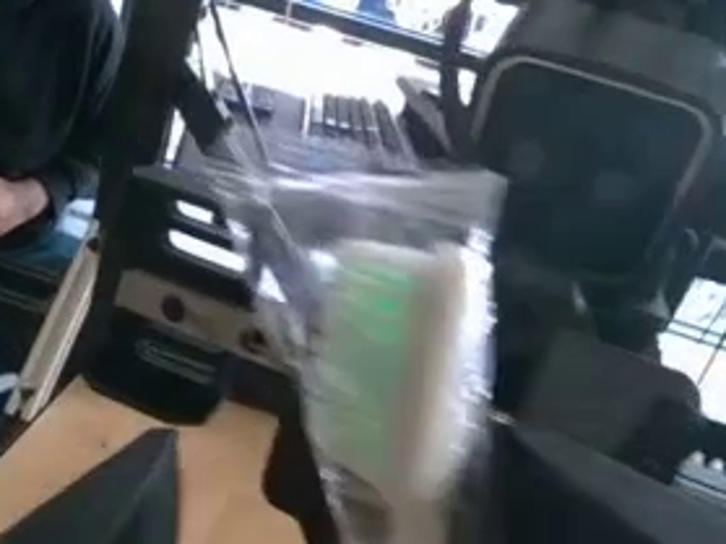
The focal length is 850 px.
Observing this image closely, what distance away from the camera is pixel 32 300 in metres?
0.63

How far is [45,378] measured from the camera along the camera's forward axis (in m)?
0.55

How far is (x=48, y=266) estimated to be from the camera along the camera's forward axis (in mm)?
661

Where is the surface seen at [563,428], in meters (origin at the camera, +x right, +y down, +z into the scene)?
(0.035, 0.028, 0.154)

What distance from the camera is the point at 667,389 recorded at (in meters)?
0.16

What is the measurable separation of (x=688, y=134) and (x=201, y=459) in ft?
1.45

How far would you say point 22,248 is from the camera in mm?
681

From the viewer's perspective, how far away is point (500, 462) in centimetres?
10.6

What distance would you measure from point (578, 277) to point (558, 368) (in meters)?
0.04

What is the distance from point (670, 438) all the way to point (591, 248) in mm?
46

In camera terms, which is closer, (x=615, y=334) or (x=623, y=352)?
(x=623, y=352)

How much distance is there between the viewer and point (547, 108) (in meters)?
0.18

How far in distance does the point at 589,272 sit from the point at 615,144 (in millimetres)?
29

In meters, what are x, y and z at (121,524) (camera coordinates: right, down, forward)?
(-0.022, 0.023, 0.073)

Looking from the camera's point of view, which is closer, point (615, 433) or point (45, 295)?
point (615, 433)

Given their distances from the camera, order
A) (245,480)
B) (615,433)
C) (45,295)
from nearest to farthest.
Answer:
(615,433) < (245,480) < (45,295)

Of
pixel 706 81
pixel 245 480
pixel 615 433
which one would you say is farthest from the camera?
pixel 245 480

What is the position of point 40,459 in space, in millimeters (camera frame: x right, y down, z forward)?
(-200, 116, 498)

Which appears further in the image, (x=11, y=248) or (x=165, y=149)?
(x=11, y=248)

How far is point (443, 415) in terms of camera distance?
3.74 inches

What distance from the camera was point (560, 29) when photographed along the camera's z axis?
180mm

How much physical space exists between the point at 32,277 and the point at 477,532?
613 millimetres
